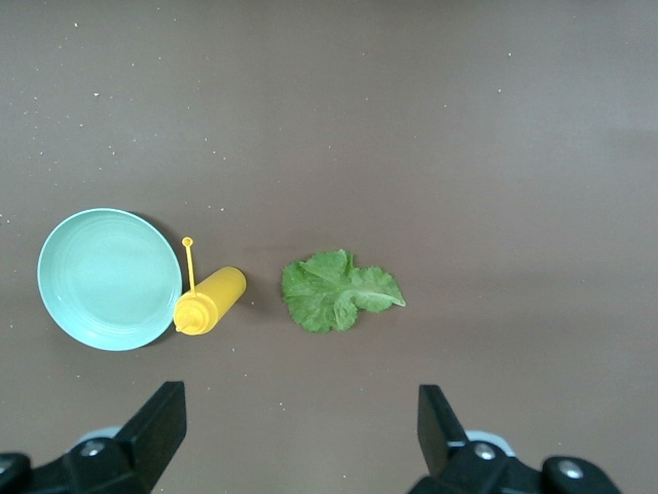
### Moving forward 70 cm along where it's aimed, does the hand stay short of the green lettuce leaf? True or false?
false

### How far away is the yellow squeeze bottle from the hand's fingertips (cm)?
around 28.1 cm

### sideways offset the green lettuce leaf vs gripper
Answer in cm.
right 0.6 cm

